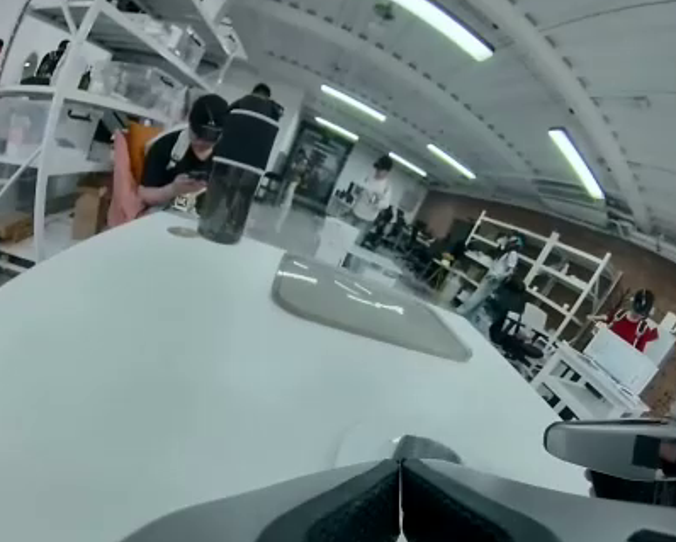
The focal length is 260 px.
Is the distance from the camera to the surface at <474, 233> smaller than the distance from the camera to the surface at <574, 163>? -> No
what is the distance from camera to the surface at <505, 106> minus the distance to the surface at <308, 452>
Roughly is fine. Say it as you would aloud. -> Two hundred fifty-three centimetres
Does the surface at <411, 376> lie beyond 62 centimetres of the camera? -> No
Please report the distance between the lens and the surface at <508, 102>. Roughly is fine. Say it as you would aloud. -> Two hundred fifty-eight centimetres
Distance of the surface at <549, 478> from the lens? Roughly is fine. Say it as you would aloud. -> Seventeen centimetres
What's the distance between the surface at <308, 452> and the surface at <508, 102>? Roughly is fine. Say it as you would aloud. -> Three hundred eighty-nine centimetres
